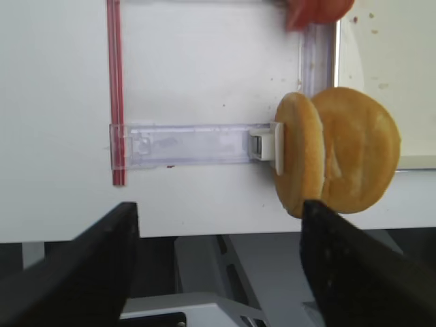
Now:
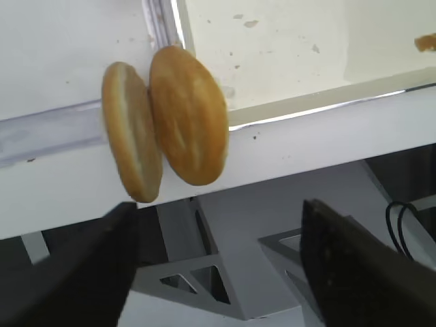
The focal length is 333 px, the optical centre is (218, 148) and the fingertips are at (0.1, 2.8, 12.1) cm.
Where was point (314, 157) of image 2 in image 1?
[418, 213]
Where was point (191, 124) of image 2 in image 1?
[361, 153]
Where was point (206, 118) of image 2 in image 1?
[386, 149]
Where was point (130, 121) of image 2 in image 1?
[323, 139]
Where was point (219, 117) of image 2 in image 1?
[395, 150]
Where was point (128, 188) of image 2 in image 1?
[297, 200]
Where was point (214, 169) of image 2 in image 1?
[374, 198]
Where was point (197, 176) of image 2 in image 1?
[349, 203]
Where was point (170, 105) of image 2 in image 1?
[332, 136]
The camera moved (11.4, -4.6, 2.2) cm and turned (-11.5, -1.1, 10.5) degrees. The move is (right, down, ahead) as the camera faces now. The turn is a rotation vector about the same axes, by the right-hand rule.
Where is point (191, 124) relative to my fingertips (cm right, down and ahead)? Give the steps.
In image 1: (361, 153)
Lens distortion: small
Corrected for the turn = (361, 153) rotated by (11.5, 1.1, -10.5) degrees = (365, 58)
Parallax in x = 365 - 191 = 174 px
Pixels from centre = 365 - 218 = 147 px
Depth = (focal length × move right - pixels from centre × move ahead) / parallax = (333 × 11.4 - 147 × 2.2) / 174 = (3796.2 - 323.4) / 174 = 3472.8 / 174 = 20.0 cm
Right of the camera = (x - centre x) × depth / focal length = (191 - 218) × 20.0 / 333 = -1.6 cm
Down from the camera = (y - centre y) × depth / focal length = (124 - 148) × 20.0 / 333 = -1.4 cm
From the fingertips = (right, down, depth) - fingertips = (-1.6, -1.4, 20.0) - (0.1, 2.8, 12.1) = (-1.7, -4.2, 7.9) cm
Between the fingers? no
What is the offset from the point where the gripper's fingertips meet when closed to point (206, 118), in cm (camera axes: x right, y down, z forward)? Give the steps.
In image 1: (386, 149)
Lens distortion: small
Corrected for the turn = (386, 149) rotated by (11.5, 1.1, -10.5) degrees = (390, 48)
Parallax in x = 390 - 206 = 184 px
Pixels from centre = 390 - 218 = 172 px
Depth = (focal length × move right - pixels from centre × move ahead) / parallax = (333 × 11.4 - 172 × 2.2) / 184 = (3796.2 - 378.4) / 184 = 3417.8 / 184 = 18.6 cm
Right of the camera = (x - centre x) × depth / focal length = (206 - 218) × 18.6 / 333 = -0.7 cm
Down from the camera = (y - centre y) × depth / focal length = (118 - 148) × 18.6 / 333 = -1.7 cm
From the fingertips = (right, down, depth) - fingertips = (-0.7, -1.7, 18.6) - (0.1, 2.8, 12.1) = (-0.8, -4.5, 6.5) cm
Between the fingers? no
